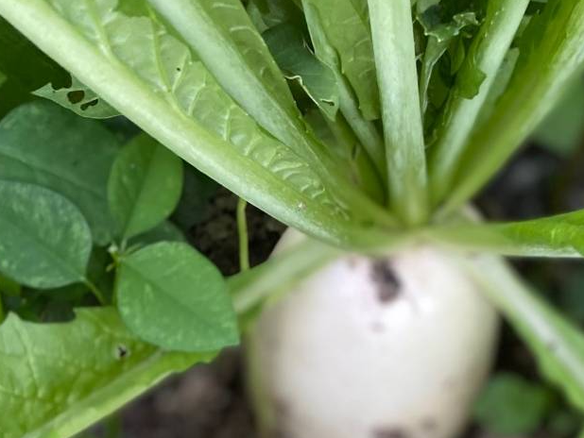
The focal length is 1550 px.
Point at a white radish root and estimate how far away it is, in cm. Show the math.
Location: (375, 358)
Edges: (255, 405), (495, 313)
Size in the image = √((495 − 255)² + (405 − 313)²) = 257 px
True size ≈ 7.1 cm
Distance = focal length × true size ÷ size in the image = 1550 × 7.1 ÷ 257 = 42.8 cm
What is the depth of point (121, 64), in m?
0.32
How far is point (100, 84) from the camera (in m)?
0.32
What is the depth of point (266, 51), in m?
0.33
